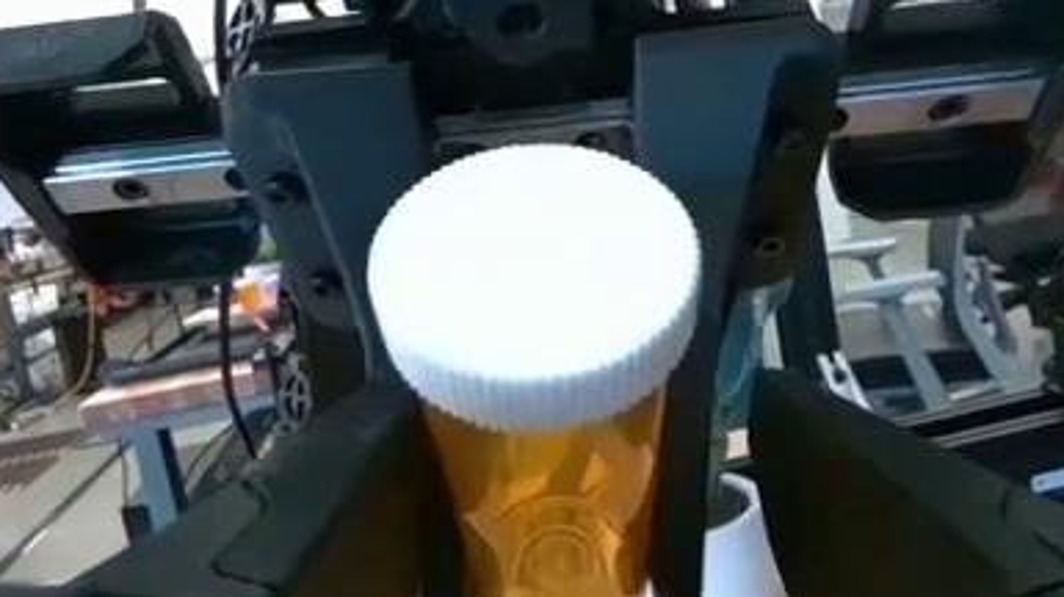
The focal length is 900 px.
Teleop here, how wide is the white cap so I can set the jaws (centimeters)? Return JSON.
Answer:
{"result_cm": 2.9}
